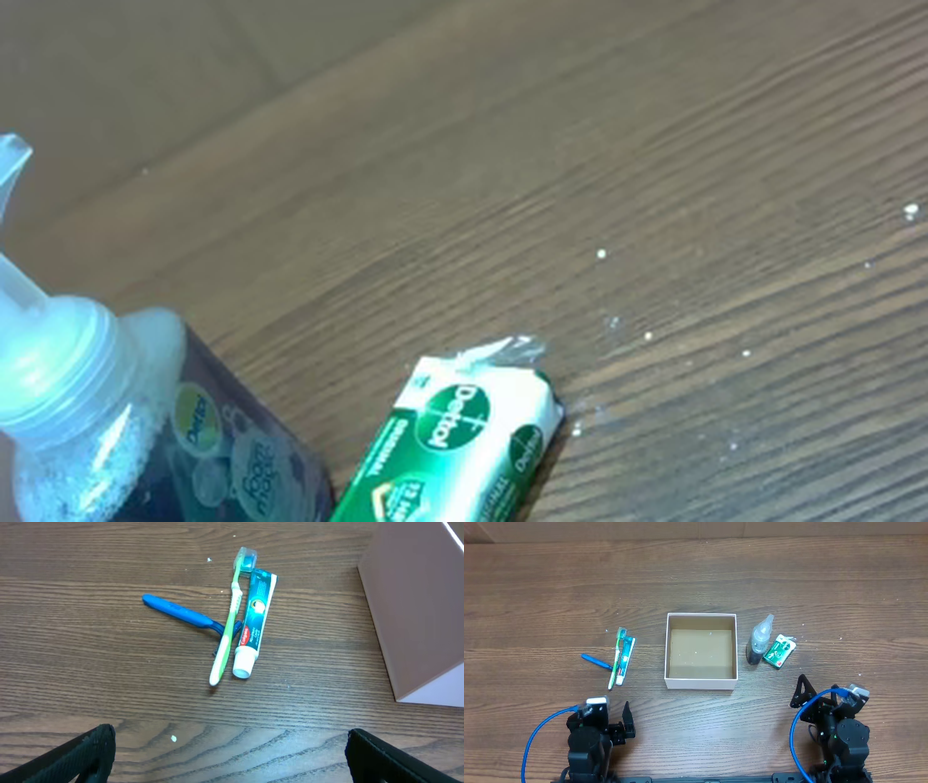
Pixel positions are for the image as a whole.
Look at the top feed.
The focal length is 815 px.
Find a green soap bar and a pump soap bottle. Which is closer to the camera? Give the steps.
Green soap bar: at (436, 491), depth ≈ 25.4 cm
Pump soap bottle: at (151, 465), depth ≈ 21.9 cm
Compare the depths: 21.9 < 25.4
Closer to the camera: pump soap bottle
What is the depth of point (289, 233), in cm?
45.7
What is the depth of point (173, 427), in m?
0.230
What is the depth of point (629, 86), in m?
0.412
